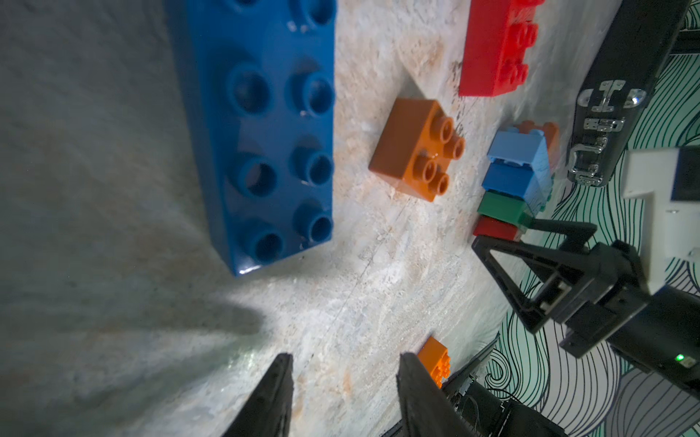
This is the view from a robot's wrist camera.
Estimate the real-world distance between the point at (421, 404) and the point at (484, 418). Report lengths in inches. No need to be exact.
Approximately 19 inches.
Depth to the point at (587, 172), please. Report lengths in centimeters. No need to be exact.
Approximately 48 centimeters.
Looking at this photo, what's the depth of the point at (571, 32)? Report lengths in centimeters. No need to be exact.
Approximately 24 centimeters.
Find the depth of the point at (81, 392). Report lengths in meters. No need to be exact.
Approximately 0.06 meters.
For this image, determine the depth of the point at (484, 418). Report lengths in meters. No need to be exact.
Approximately 0.41 meters.
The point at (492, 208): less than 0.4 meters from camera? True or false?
True.
